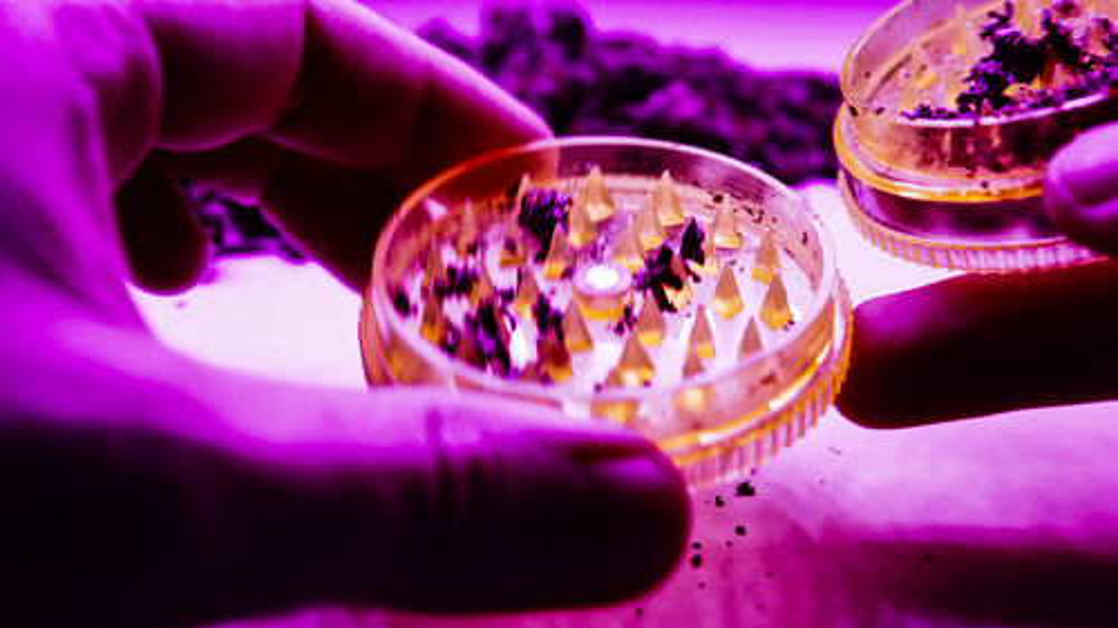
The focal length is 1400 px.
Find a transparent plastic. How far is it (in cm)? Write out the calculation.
Position in the image: (683, 372)
Edge pixels: (379, 246), (848, 349)
Apparent size = sqrt((848 - 379)**2 + (349 - 246)**2) = 480 px
Actual size ~ 5.9 cm
Depth = focal length * actual size / apparent size = 1400 * 5.9 / 480 = 17.2 cm
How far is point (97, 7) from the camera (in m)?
0.167
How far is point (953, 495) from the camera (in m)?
0.199
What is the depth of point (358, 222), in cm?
22.3
